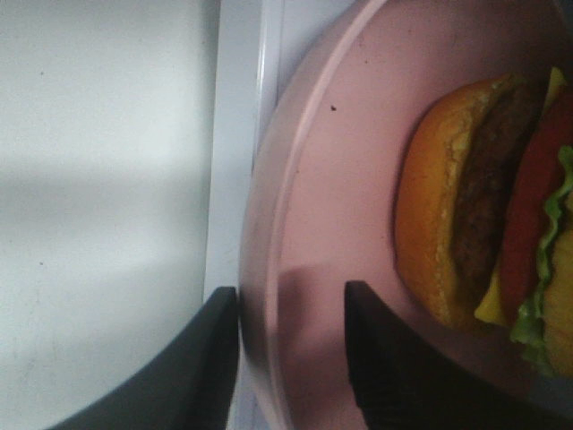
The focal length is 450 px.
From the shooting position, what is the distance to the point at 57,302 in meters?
0.16

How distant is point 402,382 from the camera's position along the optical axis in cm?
7.9

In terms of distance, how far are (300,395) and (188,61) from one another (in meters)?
0.13

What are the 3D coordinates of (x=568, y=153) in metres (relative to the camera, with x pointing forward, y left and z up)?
(0.139, -0.087, 0.014)

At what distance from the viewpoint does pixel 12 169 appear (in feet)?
0.48

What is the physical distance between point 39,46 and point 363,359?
13.6cm

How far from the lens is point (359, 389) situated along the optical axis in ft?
0.34

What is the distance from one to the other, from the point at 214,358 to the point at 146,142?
0.342 ft

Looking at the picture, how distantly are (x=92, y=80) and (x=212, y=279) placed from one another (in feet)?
0.27

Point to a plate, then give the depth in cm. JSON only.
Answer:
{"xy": [340, 169], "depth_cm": 16.5}

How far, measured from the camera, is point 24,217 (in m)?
0.15

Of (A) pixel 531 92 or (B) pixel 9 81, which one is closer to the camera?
(B) pixel 9 81

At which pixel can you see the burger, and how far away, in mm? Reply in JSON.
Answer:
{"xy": [483, 224], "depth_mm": 161}

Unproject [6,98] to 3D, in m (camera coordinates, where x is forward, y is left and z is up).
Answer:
(0.143, 0.088, 0.032)

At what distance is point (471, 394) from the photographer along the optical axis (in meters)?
0.07

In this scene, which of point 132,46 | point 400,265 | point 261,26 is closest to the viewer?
point 261,26

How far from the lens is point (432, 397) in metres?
0.07

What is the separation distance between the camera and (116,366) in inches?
7.08

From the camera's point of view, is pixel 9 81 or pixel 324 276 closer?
pixel 9 81
